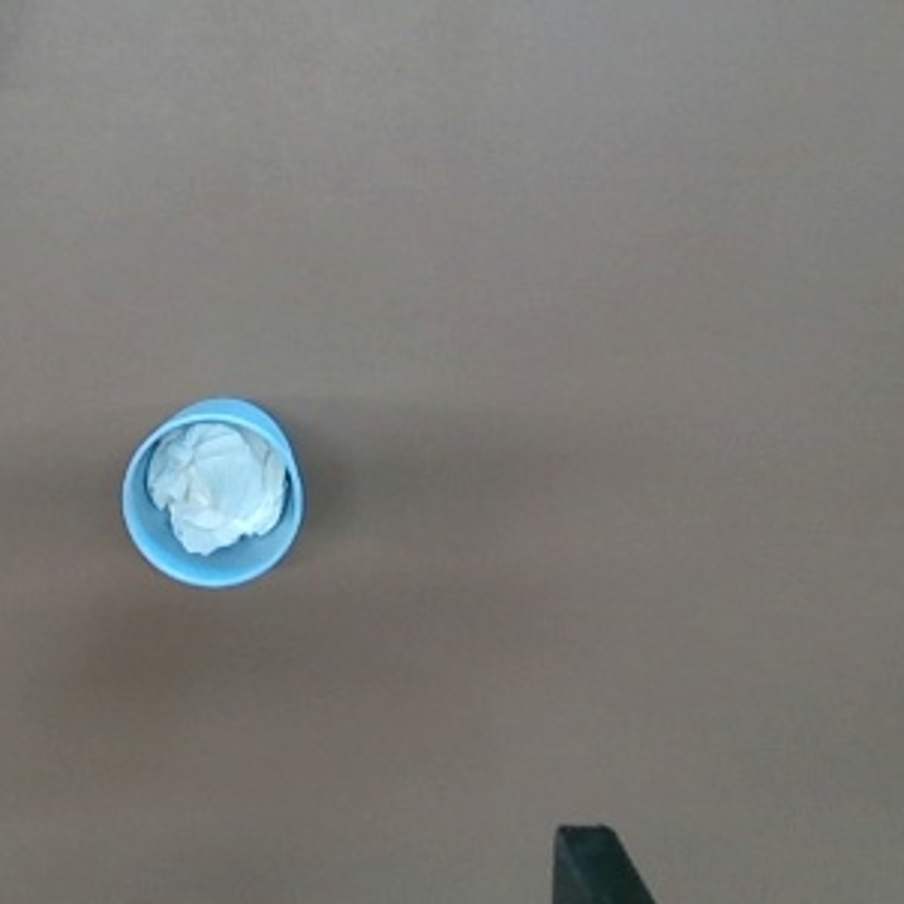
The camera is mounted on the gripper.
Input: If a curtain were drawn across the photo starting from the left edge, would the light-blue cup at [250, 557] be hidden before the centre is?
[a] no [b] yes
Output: [b]
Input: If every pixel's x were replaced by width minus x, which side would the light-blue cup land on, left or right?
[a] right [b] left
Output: [a]
